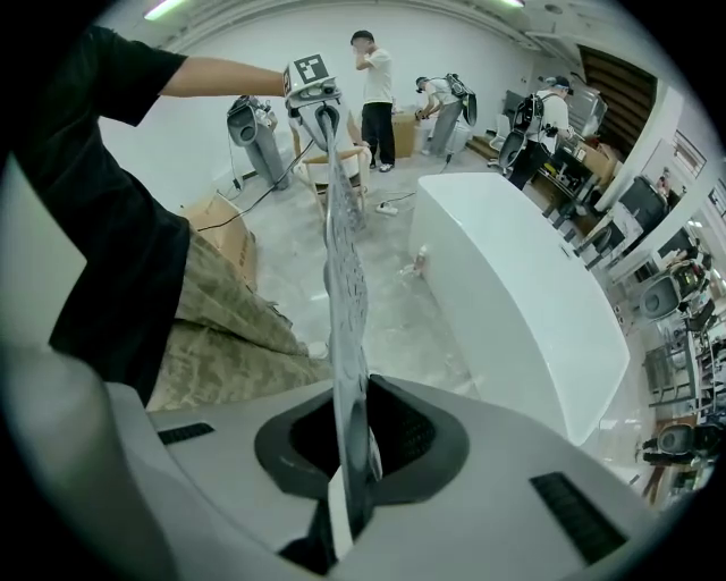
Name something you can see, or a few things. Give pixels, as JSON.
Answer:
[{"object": "bathtub", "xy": [521, 305]}]

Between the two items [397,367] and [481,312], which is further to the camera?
[397,367]

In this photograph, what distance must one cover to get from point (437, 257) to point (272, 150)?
6.817 feet

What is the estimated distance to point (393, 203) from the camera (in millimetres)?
1622

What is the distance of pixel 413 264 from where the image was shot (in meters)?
1.267

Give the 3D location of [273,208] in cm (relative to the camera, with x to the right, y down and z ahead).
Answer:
(-105.2, -94.5, 173.1)

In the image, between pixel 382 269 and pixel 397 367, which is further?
pixel 382 269

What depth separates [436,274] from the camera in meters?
1.028

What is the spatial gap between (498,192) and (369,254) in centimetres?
103.4

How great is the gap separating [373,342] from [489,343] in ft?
2.074

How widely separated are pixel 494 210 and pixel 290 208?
1860 mm

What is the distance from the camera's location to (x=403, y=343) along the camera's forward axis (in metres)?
1.008

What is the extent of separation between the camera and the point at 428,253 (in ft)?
3.427

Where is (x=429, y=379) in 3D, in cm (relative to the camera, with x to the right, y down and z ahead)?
(37.2, 52.0, 89.8)

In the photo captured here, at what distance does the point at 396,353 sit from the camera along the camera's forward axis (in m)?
0.982

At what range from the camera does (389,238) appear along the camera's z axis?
139.8 centimetres

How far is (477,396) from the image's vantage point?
0.817 meters

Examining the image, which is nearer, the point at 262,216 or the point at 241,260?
the point at 241,260
